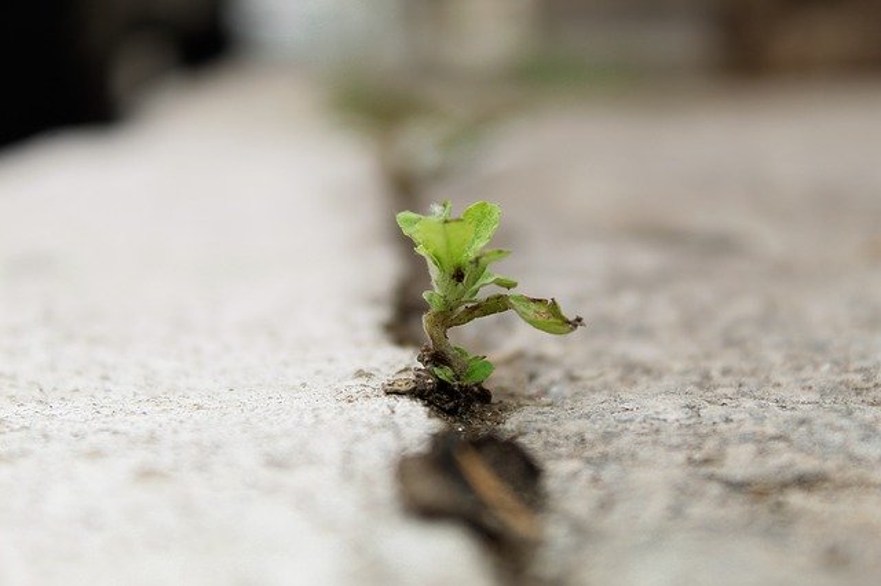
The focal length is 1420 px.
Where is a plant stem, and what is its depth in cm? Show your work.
Pixel: (457, 319)
Edge pixels: (434, 351), (505, 295)
Apparent size = sqrt((505 - 434)^2 + (351 - 295)^2) = 90 px
Actual size ≈ 1.5 cm
Depth = focal length * actual size / apparent size = 1420 * 1.5 / 90 = 23.7 cm
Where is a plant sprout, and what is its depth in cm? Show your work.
Pixel: (465, 288)
Edge pixels: (443, 202), (492, 372)
Apparent size = sqrt((492 - 443)^2 + (372 - 202)^2) = 177 px
Actual size ≈ 2.9 cm
Depth = focal length * actual size / apparent size = 1420 * 2.9 / 177 = 23.3 cm
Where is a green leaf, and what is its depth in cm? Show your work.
Pixel: (543, 314)
Edge pixels: (508, 299), (576, 328)
Apparent size = sqrt((576 - 508)^2 + (328 - 299)^2) = 74 px
Actual size ≈ 1.2 cm
Depth = focal length * actual size / apparent size = 1420 * 1.2 / 74 = 23.0 cm
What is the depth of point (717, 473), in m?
0.208
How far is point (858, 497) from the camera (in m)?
0.203
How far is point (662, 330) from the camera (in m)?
0.294
